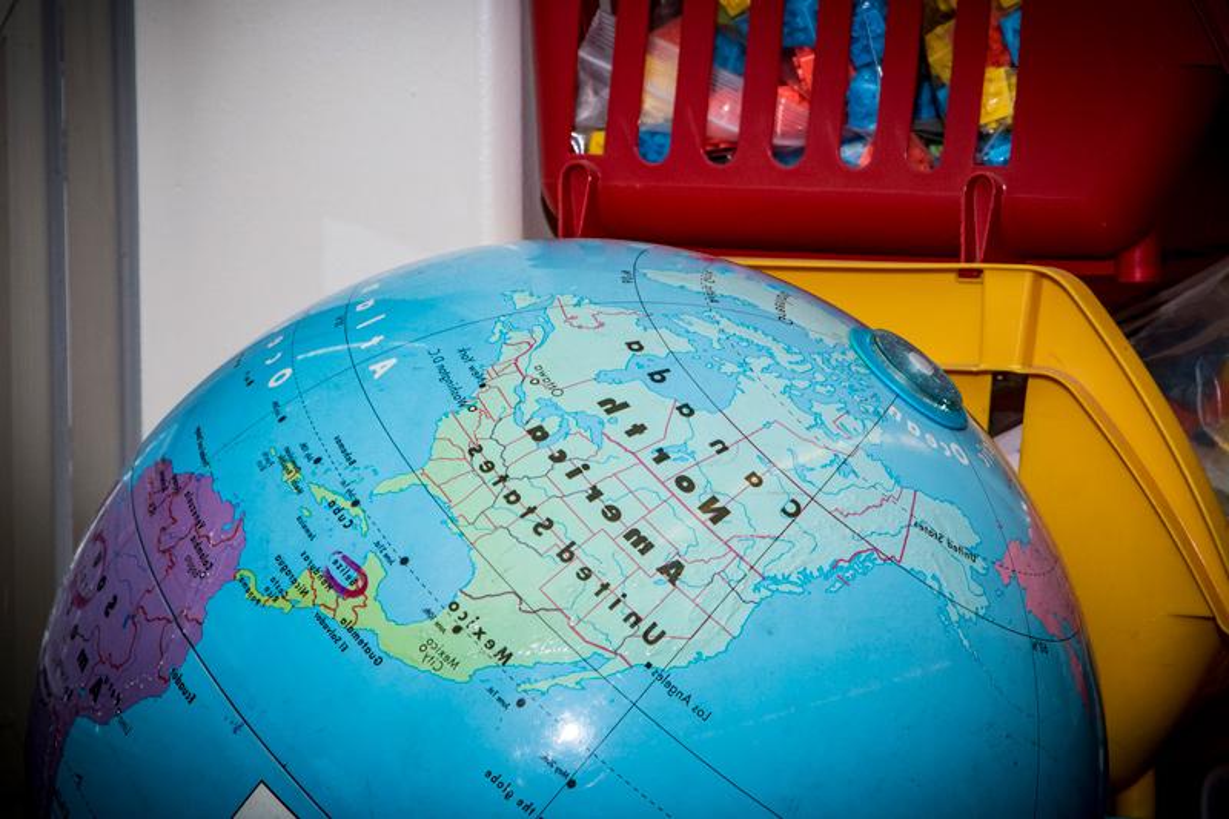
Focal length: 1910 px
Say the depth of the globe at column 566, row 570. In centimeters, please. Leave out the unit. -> 51.4
